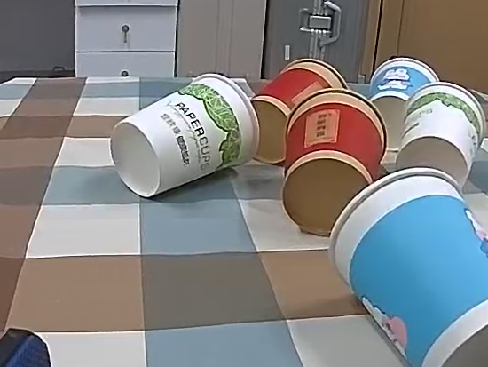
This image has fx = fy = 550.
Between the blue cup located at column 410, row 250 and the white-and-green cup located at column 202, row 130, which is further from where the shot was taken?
white-and-green cup
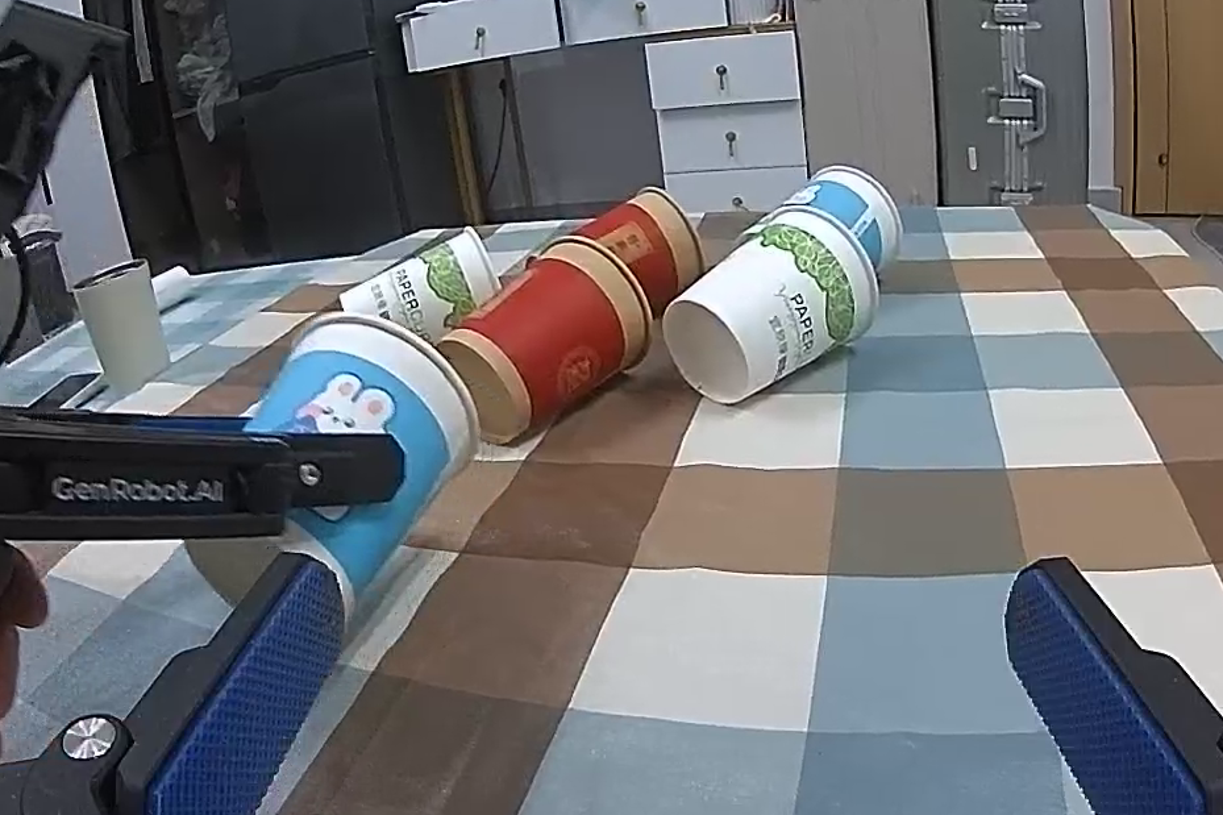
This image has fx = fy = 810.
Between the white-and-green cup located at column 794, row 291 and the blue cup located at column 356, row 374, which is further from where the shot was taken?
white-and-green cup
